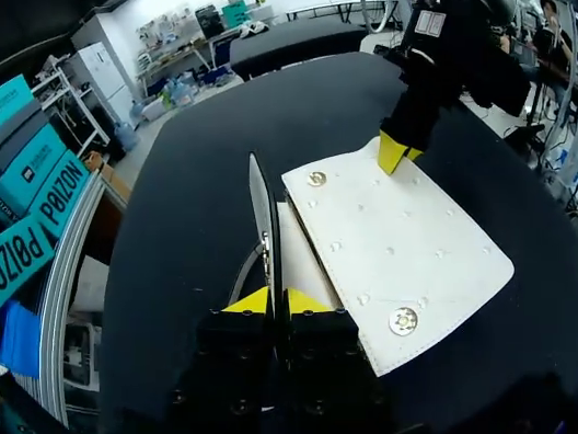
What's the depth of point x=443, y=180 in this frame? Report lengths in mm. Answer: It's about 238 millimeters away.
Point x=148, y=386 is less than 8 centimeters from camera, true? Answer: no
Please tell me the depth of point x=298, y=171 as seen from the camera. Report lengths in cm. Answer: About 23.1 centimeters from the camera.
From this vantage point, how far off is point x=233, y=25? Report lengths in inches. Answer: That's 125.5 inches.
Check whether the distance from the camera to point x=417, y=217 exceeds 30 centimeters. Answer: no
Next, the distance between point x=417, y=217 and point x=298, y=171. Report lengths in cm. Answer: roughly 12.3 centimeters
